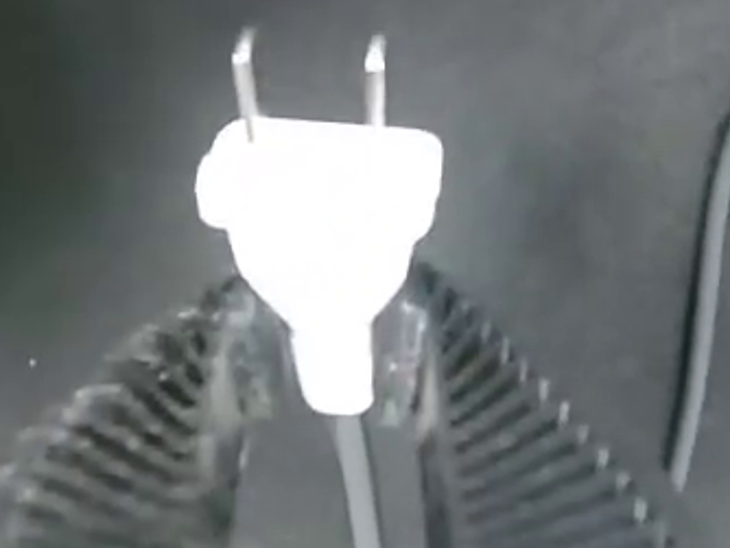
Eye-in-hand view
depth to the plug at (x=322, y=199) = 11.5 centimeters
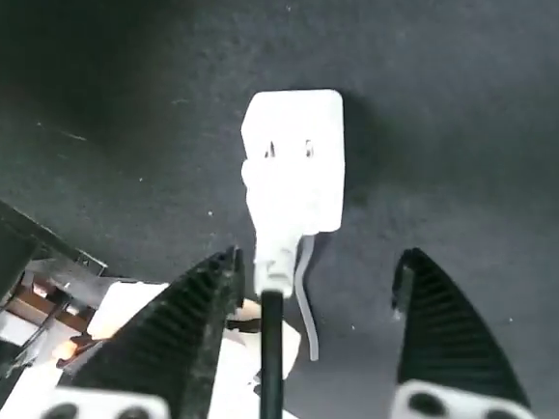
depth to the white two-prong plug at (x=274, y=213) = 12.8 centimeters
